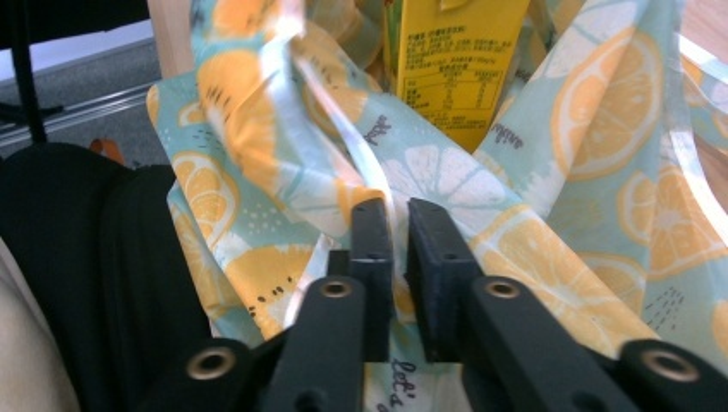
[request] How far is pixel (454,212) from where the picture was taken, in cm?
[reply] 10.0
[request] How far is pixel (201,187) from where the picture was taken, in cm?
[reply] 14.4
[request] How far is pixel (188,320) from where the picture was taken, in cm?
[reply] 20.6
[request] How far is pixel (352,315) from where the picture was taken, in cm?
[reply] 6.0
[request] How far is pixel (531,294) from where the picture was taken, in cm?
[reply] 6.7
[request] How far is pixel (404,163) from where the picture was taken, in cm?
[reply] 11.1
